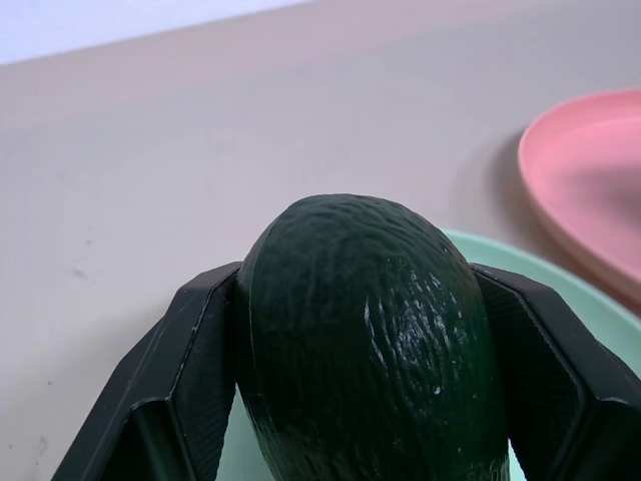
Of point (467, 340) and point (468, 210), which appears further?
point (468, 210)

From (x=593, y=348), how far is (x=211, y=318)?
0.213 feet

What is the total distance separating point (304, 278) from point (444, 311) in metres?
0.025

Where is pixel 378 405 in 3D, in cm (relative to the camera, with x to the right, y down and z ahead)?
(0.9, 2.6, 6.2)

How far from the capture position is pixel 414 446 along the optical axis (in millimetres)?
61

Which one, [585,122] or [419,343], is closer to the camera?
[419,343]

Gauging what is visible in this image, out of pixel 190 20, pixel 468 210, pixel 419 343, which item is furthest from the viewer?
pixel 190 20

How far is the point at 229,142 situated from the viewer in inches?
11.72

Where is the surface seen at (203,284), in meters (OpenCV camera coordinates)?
(-0.024, 0.008, 0.079)

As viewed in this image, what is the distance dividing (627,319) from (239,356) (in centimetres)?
14.7

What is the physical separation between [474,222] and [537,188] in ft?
0.146

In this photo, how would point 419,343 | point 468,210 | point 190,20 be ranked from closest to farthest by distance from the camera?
point 419,343, point 468,210, point 190,20

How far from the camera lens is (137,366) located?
62 millimetres

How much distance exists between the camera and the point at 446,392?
6.3 centimetres

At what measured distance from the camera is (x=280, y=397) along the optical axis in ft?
0.222

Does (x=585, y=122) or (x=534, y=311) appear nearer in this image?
(x=534, y=311)

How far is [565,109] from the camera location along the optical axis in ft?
0.818

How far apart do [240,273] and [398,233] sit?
35 millimetres

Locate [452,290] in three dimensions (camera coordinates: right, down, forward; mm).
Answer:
(24, 8, 70)

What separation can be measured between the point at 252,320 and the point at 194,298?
12mm

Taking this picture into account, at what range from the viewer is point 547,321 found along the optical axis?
0.216ft

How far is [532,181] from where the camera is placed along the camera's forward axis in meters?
0.215

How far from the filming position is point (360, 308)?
0.065 metres
